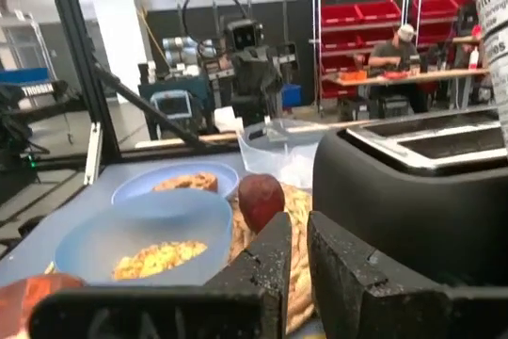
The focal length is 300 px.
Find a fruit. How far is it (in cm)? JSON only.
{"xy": [260, 187], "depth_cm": 36.7}
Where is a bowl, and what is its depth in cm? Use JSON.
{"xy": [182, 215], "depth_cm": 38.8}
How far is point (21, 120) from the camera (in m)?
0.73
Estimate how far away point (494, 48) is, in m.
0.12
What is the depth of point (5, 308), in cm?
19.3
